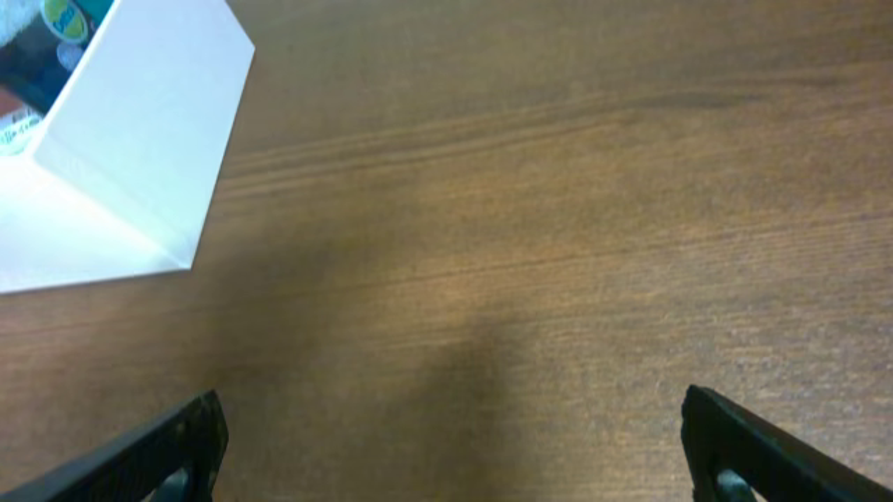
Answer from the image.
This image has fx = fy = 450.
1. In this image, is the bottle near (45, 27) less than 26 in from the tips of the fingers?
Yep.
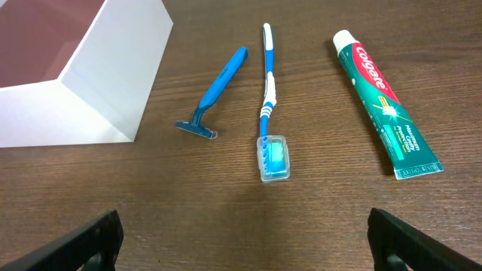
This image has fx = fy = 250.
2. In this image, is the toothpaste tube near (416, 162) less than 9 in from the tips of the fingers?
Yep.
